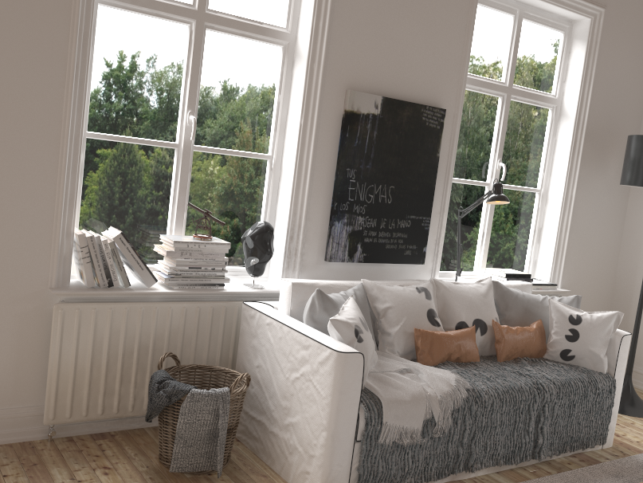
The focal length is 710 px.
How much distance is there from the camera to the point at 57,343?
3.02 m

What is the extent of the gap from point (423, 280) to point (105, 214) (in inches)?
65.7

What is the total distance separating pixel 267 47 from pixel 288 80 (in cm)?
19

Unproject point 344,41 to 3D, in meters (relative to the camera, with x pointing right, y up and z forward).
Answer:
(0.12, 1.03, 3.63)

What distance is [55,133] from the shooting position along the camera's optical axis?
9.71 feet

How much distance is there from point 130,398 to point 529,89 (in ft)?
10.5

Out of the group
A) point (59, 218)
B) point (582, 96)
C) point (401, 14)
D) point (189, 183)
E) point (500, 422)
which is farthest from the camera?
point (582, 96)

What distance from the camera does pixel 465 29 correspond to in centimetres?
406

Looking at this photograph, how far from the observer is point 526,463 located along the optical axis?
342cm

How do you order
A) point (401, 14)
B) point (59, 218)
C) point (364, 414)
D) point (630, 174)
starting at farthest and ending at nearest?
point (630, 174)
point (401, 14)
point (59, 218)
point (364, 414)

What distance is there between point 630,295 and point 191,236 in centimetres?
339

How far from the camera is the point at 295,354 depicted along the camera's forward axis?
2.96m

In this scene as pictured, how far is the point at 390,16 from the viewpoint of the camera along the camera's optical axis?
12.3 ft

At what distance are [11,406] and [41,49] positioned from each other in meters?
1.49

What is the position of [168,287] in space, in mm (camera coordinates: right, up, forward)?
(-715, -214, 3342)

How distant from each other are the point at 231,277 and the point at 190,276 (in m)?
0.37

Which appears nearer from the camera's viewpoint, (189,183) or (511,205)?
(189,183)

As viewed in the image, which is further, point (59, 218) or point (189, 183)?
point (189, 183)

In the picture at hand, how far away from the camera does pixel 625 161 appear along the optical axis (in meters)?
4.46

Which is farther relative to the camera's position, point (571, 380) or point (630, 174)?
point (630, 174)

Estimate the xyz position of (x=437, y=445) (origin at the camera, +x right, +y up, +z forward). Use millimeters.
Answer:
(499, -876, 3018)

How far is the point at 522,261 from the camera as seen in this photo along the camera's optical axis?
16.3 feet

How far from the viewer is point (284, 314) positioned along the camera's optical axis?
10.5 ft
